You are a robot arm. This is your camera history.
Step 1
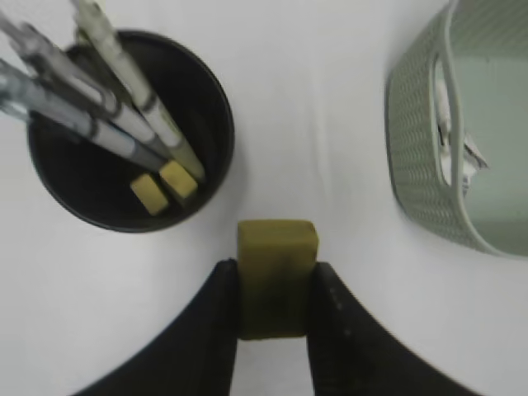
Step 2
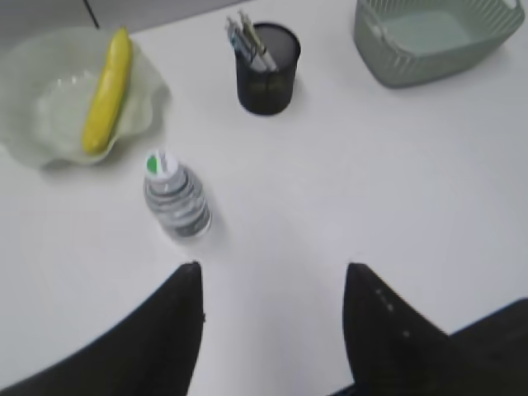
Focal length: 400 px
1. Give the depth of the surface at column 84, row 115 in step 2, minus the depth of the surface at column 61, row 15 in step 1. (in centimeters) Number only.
29.8
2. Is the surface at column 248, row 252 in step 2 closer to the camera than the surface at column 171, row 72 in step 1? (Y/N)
N
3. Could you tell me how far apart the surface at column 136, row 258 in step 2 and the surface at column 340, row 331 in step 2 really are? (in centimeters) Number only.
24.9
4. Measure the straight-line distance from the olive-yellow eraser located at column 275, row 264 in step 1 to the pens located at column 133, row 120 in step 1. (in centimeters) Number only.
11.1
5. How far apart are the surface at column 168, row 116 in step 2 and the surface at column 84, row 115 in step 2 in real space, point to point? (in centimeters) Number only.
11.2
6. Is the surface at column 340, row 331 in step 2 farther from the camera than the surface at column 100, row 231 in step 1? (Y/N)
Y
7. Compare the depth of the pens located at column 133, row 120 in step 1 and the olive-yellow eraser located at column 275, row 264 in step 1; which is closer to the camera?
olive-yellow eraser
